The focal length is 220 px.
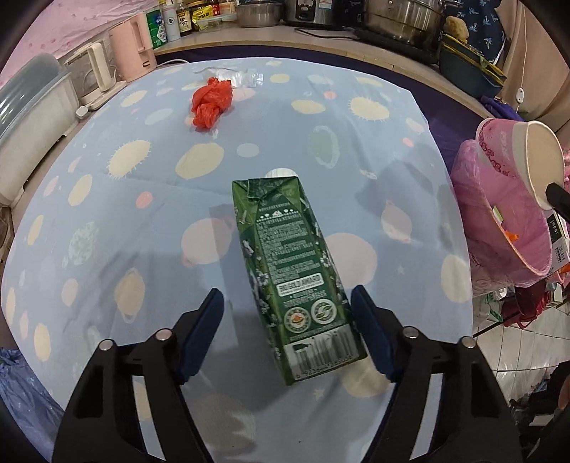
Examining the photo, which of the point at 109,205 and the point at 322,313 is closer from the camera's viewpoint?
the point at 322,313

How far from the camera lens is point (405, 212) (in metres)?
0.189

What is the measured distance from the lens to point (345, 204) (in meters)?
0.187

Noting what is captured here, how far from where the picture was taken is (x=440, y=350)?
0.061 metres

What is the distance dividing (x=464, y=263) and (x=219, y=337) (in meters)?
0.236

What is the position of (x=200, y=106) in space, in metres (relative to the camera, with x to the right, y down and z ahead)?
(-0.103, -0.150, 0.218)

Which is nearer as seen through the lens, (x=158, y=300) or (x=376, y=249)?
(x=158, y=300)

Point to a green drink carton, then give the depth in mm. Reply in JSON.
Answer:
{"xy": [290, 271], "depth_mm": 108}

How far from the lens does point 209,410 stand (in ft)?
0.340

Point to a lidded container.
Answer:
[32, 107]

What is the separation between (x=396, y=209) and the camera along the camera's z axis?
0.189 m

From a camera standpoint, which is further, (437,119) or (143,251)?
(437,119)

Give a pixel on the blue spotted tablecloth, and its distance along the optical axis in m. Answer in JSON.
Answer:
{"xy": [107, 214], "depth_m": 0.174}

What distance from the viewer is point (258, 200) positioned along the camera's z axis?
126mm

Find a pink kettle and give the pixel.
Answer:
[130, 48]

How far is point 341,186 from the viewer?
7.75 inches

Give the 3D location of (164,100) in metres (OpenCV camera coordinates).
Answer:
(-0.208, -0.223, 0.284)

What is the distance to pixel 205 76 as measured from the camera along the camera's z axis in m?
0.285

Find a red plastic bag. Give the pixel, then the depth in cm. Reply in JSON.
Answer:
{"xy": [212, 102], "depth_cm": 22.6}

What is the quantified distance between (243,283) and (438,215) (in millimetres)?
204

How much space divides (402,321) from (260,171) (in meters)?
0.180

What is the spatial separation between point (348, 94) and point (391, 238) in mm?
253

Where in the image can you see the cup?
(524, 160)
